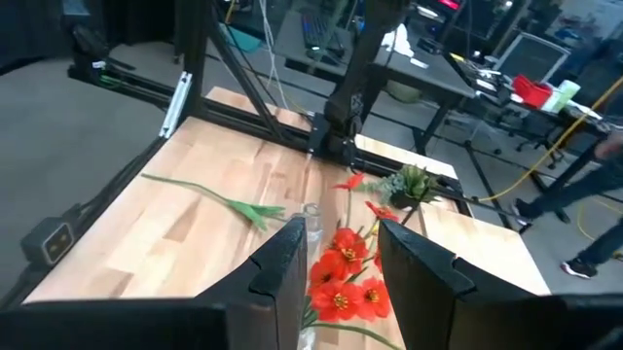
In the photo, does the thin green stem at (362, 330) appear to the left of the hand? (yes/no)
no
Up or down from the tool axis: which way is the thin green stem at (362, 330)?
down
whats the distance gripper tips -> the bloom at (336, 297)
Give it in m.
0.157 meters
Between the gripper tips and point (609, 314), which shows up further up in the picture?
the gripper tips
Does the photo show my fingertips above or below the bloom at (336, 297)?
above
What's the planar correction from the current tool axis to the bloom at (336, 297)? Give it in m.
right by 0.004 meters; down by 0.120 meters
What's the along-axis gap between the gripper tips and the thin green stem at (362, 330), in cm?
27.5 centimeters
